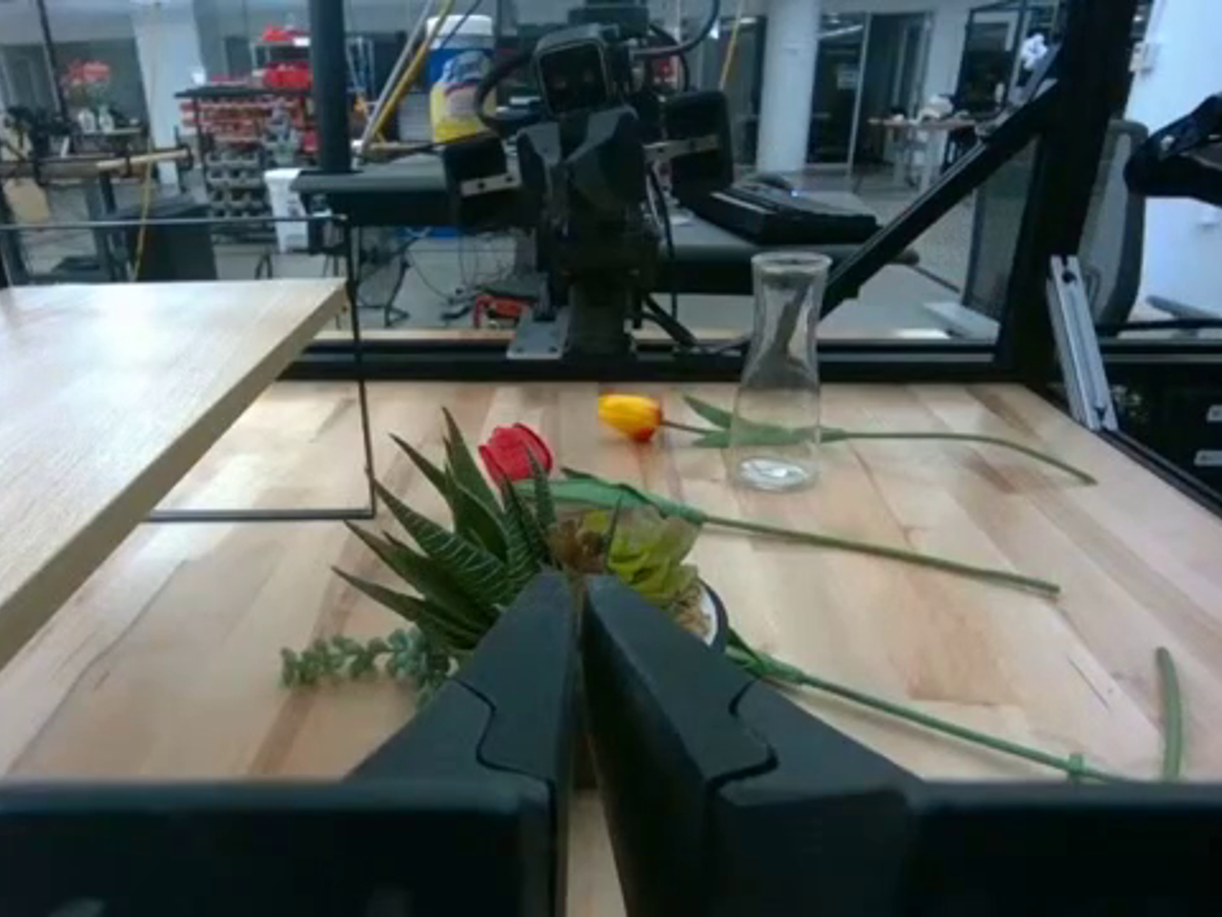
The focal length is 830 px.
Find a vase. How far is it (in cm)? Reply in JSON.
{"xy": [777, 398], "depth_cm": 52.5}
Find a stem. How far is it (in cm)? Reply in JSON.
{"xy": [1019, 582], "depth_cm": 44.8}
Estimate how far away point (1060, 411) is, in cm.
67.2
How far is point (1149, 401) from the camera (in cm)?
72.4
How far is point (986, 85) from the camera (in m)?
3.603
